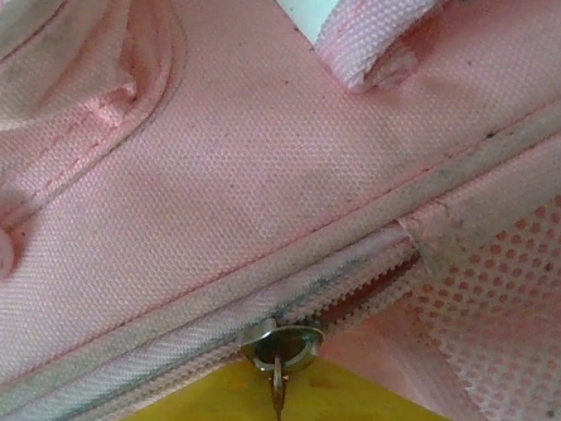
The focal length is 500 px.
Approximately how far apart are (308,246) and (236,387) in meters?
0.03

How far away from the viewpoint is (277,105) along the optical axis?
0.286 ft

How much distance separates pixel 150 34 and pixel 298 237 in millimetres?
46

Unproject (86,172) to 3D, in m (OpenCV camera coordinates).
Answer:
(-0.036, -0.007, 0.090)

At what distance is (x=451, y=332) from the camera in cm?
9.3

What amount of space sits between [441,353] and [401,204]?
0.110ft

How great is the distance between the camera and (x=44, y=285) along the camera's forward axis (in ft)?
0.29

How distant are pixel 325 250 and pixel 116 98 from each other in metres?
0.05

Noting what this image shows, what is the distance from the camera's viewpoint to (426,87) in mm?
82

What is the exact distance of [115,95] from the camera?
90 millimetres

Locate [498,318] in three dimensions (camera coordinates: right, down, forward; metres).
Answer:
(0.040, 0.020, 0.091)

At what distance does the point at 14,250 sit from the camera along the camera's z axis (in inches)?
3.65

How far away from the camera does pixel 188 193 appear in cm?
8.7

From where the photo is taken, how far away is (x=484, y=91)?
0.261 feet

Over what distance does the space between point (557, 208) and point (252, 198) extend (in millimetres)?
51

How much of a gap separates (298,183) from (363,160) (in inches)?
0.45

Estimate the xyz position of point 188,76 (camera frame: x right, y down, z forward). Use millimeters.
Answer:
(-17, -25, 91)

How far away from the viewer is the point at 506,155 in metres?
0.08
